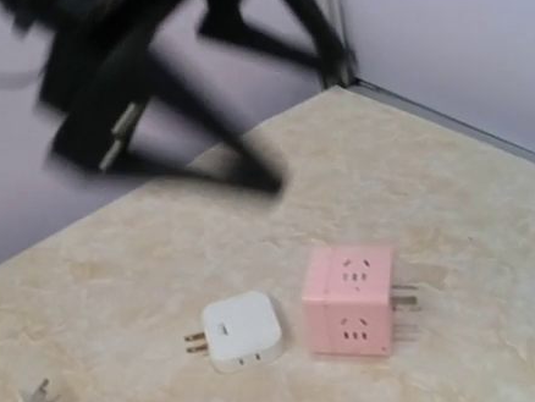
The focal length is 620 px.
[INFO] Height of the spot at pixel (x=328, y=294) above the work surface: 59 millimetres
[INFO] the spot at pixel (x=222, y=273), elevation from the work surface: 0 millimetres
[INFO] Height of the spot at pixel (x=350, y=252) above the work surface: 60 millimetres
